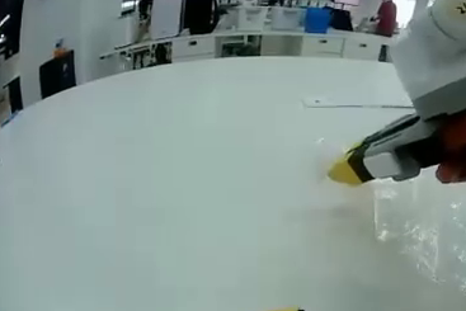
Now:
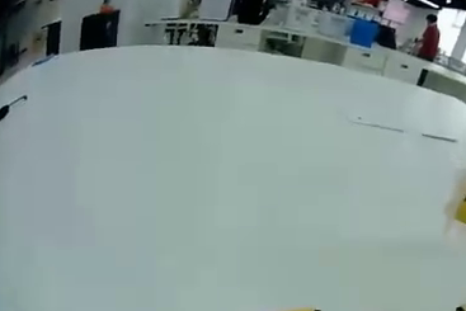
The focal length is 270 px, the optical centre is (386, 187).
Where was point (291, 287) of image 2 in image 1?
[267, 284]
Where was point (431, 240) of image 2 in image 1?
[405, 211]
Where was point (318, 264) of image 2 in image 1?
[291, 256]
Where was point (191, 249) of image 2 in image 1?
[168, 266]
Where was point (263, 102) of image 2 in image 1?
[221, 107]
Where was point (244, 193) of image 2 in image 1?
[211, 200]
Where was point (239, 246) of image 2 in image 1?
[212, 253]
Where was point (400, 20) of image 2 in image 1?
[353, 2]
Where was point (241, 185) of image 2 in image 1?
[208, 193]
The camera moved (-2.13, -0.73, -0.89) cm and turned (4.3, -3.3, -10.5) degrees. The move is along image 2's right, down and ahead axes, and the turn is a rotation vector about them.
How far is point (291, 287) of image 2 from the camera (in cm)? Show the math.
Same point in image 1: (267, 284)
Lens distortion: too large to triangulate
Estimated depth: about 20.8 cm
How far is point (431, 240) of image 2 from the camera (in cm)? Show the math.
Same point in image 1: (405, 211)
Lens distortion: small
With the camera's turn undone = (405, 211) rotated by (-4.3, 3.3, 10.5) degrees = (414, 236)
Shift in x = 414 - 431 = -17 px
Pixels from centre = 414 - 386 = 28 px
Depth = (focal length * move right - pixels from centre * move ahead) / shift = (270 * (-2.13) - 28 * (-0.89)) / (-17) = (-575.1 - (-24.92)) / (-17) = -550.18 / (-17) = 32.4 cm
